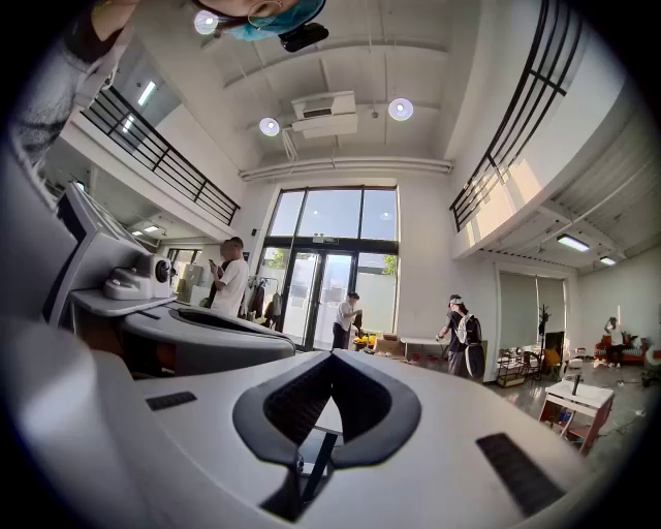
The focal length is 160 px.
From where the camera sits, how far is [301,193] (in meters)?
4.499

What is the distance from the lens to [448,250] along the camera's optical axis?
116.91 inches

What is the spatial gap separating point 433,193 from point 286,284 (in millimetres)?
4382

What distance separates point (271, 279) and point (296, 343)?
5.341ft

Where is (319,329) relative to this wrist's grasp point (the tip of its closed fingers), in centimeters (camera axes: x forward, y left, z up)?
(328.0, 27.3, -135.4)

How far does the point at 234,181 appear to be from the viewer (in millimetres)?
4087

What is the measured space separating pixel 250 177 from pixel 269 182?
25.47 inches

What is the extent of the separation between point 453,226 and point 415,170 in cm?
178.9

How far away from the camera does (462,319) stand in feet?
5.756

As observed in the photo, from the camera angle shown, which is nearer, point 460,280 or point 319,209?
point 460,280

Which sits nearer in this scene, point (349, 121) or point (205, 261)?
point (349, 121)

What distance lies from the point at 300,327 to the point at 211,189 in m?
4.340

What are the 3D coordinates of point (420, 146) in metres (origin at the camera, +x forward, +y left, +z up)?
(3.585, -2.636, 3.588)

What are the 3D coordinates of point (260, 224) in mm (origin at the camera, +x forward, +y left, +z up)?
(4091, 2003, 1186)

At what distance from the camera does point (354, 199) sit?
4067 millimetres

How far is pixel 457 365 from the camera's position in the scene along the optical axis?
1626 mm

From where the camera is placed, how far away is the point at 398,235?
3450 mm

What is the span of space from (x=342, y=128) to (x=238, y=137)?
3.170 meters

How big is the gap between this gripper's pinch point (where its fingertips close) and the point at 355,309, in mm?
3425

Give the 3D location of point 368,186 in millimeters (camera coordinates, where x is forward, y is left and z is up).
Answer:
(4074, -1021, 2275)

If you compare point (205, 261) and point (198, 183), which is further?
point (205, 261)

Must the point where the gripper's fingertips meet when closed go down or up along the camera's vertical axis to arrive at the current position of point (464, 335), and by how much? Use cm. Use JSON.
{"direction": "down", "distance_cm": 86.8}

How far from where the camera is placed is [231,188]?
4.034m

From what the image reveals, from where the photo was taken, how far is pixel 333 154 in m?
3.897

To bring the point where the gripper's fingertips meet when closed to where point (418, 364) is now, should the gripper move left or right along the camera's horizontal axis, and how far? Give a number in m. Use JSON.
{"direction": "right", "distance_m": 1.417}
